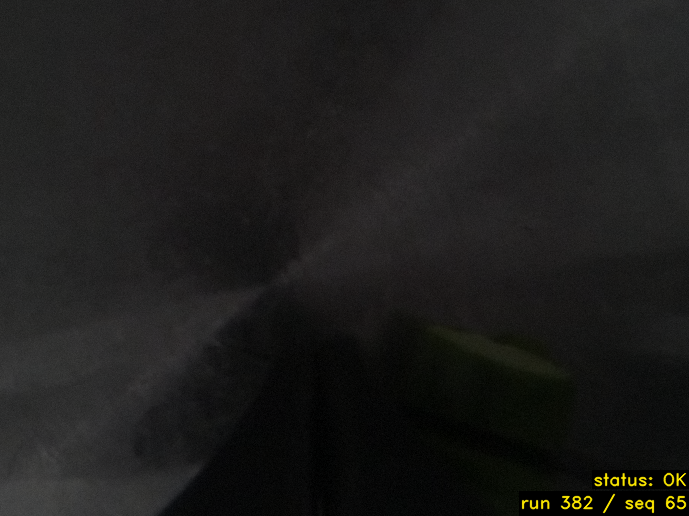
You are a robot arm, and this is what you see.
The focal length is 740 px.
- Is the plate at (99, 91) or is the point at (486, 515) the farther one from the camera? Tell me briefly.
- The plate at (99, 91), by depth.
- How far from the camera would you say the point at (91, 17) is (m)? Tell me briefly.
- 0.130 m.
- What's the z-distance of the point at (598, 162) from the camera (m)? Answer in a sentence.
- It's about 0.143 m away.
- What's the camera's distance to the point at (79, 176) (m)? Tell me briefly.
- Approximately 0.130 m.
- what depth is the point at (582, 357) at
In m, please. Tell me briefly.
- Looks like 0.142 m.
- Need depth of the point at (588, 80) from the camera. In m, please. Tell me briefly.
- Roughly 0.143 m.
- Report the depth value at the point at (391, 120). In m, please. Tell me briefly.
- 0.138 m, roughly.
